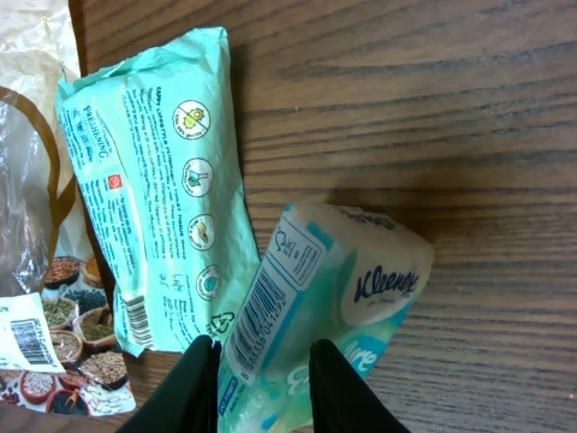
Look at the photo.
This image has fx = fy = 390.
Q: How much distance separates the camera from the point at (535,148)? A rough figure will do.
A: 12 centimetres
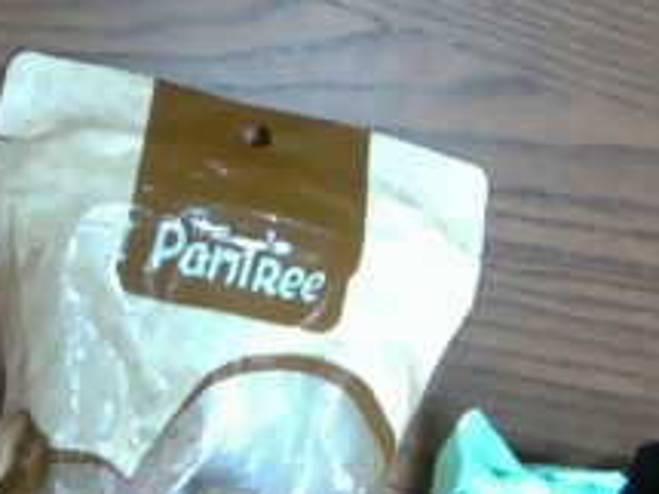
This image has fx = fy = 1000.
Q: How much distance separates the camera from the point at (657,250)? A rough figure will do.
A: 35 centimetres
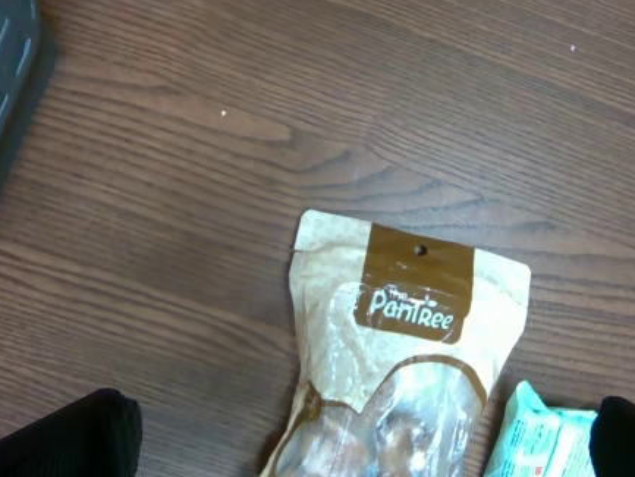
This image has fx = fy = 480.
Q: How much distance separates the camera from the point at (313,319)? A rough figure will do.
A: 27 centimetres
